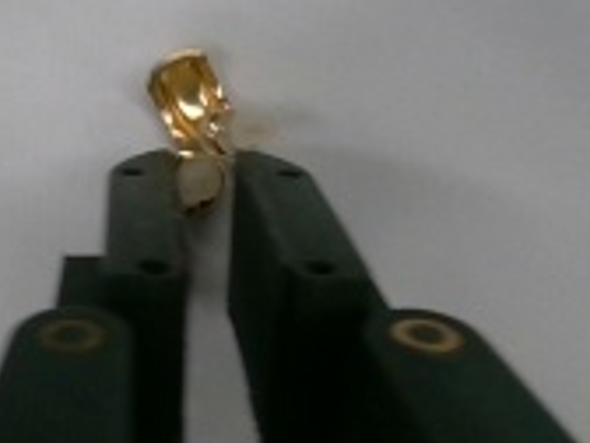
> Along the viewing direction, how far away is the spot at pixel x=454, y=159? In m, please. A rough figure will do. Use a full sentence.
The spot at pixel x=454, y=159 is at a depth of 0.11 metres.
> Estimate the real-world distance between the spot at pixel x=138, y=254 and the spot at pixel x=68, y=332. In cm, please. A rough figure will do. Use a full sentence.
In the real scene, the spot at pixel x=138, y=254 and the spot at pixel x=68, y=332 are separated by 1 centimetre, point to point.
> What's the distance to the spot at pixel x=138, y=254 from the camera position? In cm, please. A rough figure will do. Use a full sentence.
Along the camera's viewing axis, the spot at pixel x=138, y=254 is 7 centimetres out.
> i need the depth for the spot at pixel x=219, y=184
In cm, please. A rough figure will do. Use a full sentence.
Along the camera's viewing axis, the spot at pixel x=219, y=184 is 11 centimetres out.
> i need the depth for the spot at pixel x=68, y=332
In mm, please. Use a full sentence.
The z-distance from the camera to the spot at pixel x=68, y=332 is 67 millimetres.
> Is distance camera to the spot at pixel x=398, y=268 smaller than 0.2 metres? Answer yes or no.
yes
